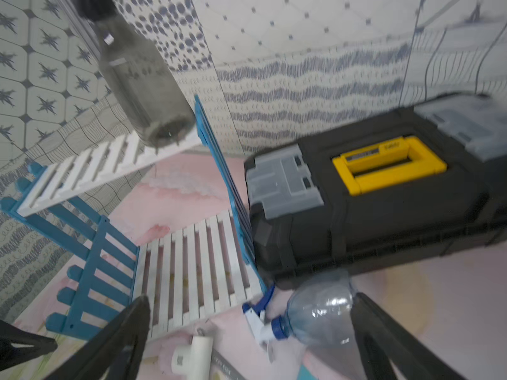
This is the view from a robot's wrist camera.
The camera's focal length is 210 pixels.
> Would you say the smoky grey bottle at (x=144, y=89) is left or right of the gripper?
Left
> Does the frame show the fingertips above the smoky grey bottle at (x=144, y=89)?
No
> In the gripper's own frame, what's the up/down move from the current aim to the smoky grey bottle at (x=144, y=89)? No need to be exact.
Up by 71 millimeters
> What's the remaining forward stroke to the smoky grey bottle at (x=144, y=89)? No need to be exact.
~208 millimeters
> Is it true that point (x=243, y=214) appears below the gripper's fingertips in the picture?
No
